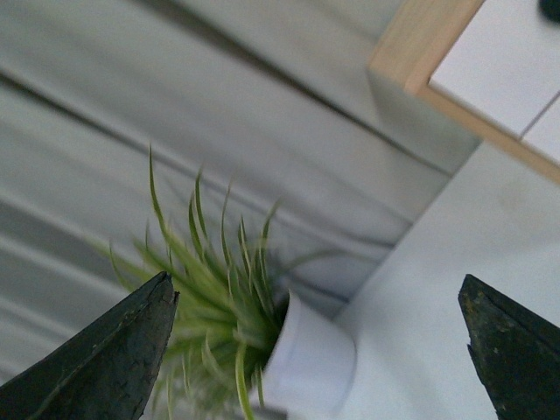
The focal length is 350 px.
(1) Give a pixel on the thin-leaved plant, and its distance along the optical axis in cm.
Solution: <306, 368>, 49.4 cm
